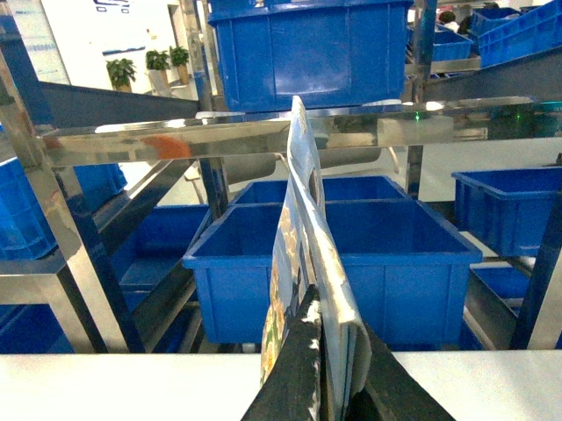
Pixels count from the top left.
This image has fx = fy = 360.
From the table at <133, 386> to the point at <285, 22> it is 62.1 cm.
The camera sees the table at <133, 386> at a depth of 50.5 cm.
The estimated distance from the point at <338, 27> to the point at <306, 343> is 62.9 cm.
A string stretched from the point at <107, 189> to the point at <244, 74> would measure 38.8 cm.
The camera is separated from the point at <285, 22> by 59.6 cm.
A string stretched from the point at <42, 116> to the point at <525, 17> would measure 92.5 cm.
